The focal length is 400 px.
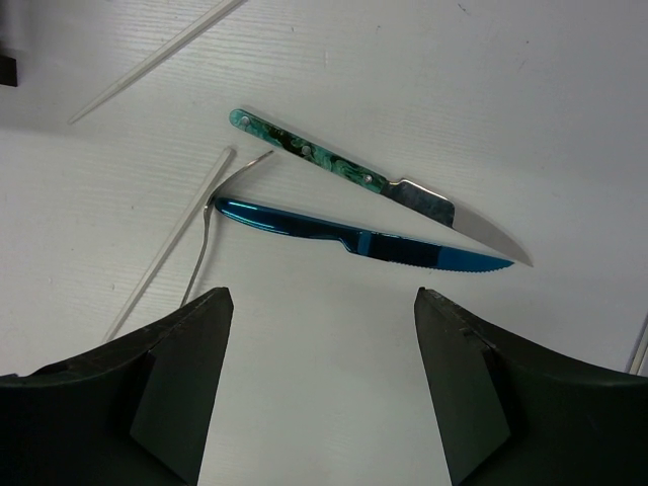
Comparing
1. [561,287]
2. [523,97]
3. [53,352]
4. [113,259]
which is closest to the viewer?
[523,97]

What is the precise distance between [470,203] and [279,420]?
0.754 feet

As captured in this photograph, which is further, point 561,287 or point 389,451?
point 389,451

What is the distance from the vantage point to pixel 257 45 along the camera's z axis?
0.265m

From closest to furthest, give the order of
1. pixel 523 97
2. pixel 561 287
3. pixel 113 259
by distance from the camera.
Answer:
pixel 523 97
pixel 561 287
pixel 113 259

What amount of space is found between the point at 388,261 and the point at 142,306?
0.644 feet

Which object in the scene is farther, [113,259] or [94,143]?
[113,259]

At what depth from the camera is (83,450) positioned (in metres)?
0.063

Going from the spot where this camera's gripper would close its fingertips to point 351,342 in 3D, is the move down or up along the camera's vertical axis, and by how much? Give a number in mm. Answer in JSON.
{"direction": "down", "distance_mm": 58}

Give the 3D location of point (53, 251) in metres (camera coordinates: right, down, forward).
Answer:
(-0.211, 0.008, 0.311)

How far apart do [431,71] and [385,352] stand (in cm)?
20.5

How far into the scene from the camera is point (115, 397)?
0.230 feet

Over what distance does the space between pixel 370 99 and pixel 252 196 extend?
0.347ft

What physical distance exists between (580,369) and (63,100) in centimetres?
33.8

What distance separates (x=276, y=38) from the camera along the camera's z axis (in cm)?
26.3

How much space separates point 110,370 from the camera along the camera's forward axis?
0.074 metres

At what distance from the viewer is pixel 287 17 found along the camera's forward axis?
25.9 centimetres

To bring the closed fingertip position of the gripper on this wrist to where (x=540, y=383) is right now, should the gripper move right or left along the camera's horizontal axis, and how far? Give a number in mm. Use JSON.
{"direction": "right", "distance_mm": 34}

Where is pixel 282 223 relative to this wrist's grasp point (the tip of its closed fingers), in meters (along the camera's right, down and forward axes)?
(-0.027, -0.034, 0.139)

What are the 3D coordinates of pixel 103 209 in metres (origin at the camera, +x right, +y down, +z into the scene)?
(-0.164, -0.024, 0.300)

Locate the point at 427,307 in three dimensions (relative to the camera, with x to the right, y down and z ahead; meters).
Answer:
(0.037, 0.023, 0.137)

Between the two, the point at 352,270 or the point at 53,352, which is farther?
the point at 53,352

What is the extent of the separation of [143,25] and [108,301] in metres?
0.207

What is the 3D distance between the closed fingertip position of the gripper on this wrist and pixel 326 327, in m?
0.165

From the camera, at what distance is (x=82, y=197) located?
0.981 ft

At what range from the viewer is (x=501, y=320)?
0.968 feet

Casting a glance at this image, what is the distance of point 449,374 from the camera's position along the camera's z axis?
0.109 meters
